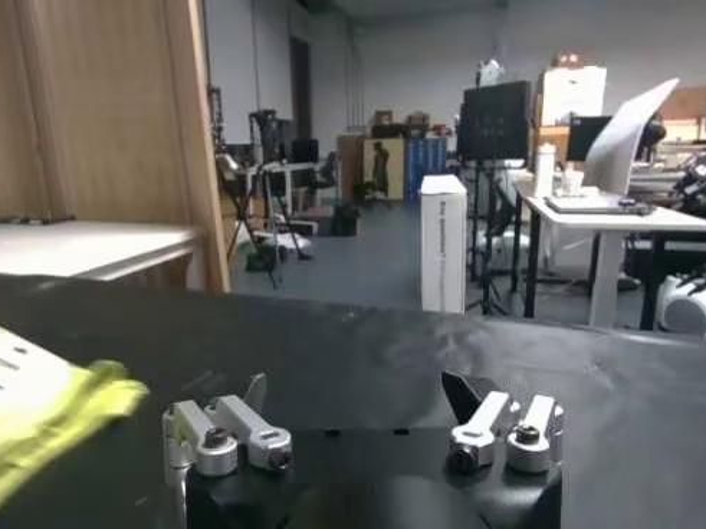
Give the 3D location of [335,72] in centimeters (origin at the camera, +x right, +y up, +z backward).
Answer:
(-26.4, 280.1, -694.2)

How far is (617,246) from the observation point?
137.2cm

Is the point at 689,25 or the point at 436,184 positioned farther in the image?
the point at 689,25

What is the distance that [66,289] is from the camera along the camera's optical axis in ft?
2.50

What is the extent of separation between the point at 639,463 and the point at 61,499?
0.40 m

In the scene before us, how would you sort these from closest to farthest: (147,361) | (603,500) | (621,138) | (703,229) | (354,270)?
(603,500)
(147,361)
(703,229)
(621,138)
(354,270)

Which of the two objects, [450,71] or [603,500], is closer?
[603,500]

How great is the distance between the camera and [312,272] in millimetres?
3958

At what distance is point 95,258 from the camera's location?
1052mm

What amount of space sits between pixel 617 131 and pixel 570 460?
8.374 ft

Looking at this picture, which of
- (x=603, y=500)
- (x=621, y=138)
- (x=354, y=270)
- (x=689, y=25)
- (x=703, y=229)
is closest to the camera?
(x=603, y=500)

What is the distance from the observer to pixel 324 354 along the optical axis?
20.42 inches

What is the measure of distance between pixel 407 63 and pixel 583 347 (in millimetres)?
6881

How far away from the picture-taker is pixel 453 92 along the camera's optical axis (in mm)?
6801

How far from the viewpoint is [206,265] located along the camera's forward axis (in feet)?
4.65

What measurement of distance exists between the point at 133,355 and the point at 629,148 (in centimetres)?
229.8

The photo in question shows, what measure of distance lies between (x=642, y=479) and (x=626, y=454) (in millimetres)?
26

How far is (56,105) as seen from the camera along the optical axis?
5.366 feet

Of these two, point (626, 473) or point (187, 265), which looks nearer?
point (626, 473)

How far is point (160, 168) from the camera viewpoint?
1664 mm

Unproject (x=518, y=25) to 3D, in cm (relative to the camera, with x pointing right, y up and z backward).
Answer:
(225.6, 327.9, -660.1)

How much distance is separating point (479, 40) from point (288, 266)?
15.053 ft

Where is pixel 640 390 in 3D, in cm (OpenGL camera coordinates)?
(26.0, -11.4, -43.5)
